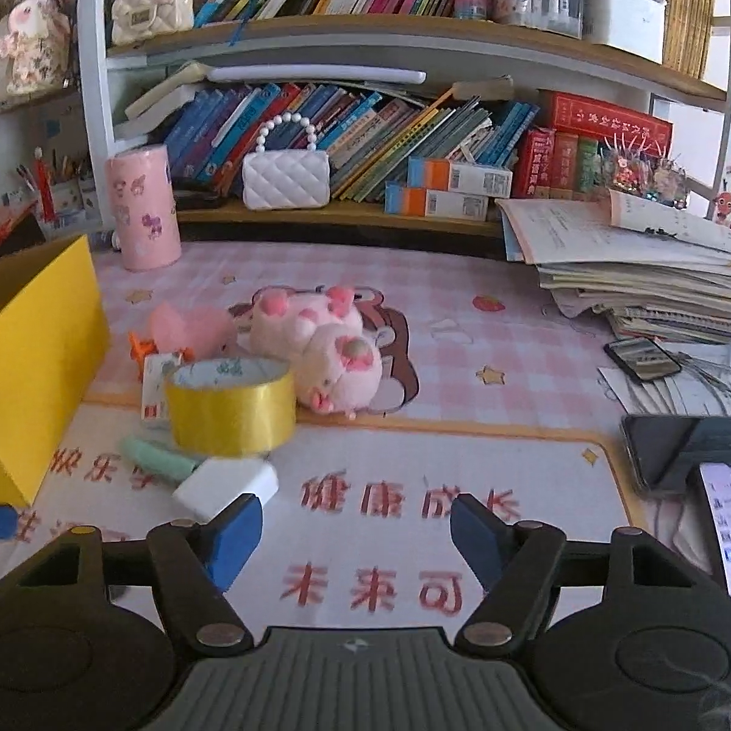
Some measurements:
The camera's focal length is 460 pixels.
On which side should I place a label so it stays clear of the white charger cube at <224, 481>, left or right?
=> right
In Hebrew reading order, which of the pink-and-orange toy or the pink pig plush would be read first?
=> the pink pig plush
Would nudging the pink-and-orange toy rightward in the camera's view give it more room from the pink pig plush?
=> no
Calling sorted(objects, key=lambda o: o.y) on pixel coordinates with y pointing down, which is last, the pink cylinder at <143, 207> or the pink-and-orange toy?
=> the pink-and-orange toy
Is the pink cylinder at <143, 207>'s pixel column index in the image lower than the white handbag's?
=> yes
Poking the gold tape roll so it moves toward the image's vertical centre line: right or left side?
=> left
